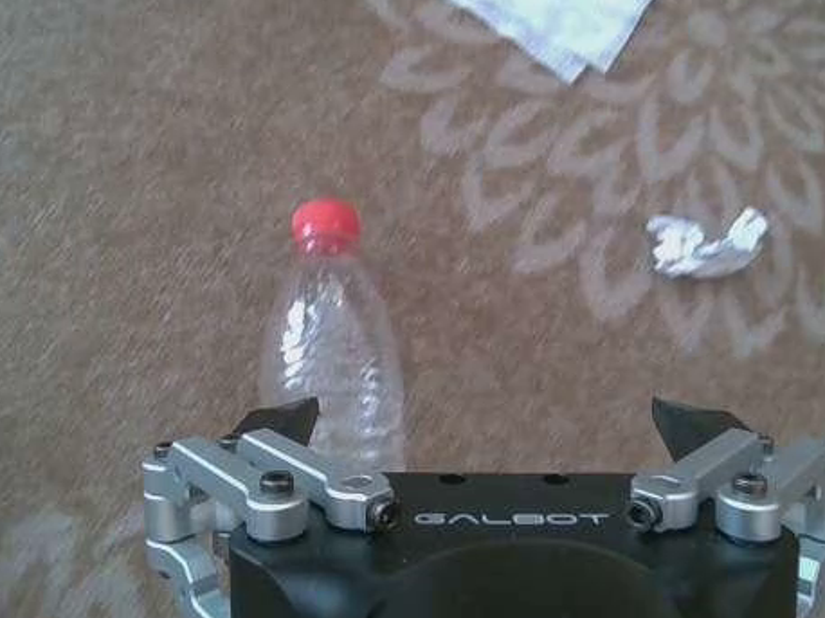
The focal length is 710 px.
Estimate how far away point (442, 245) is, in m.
0.39
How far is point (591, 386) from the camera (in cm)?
37.4
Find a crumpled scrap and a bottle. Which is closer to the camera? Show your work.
Crumpled scrap: pixel (707, 245), depth ≈ 39.7 cm
Bottle: pixel (334, 348), depth ≈ 31.4 cm
Comparison: 31.4 < 39.7
Answer: bottle
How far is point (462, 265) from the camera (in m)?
0.39
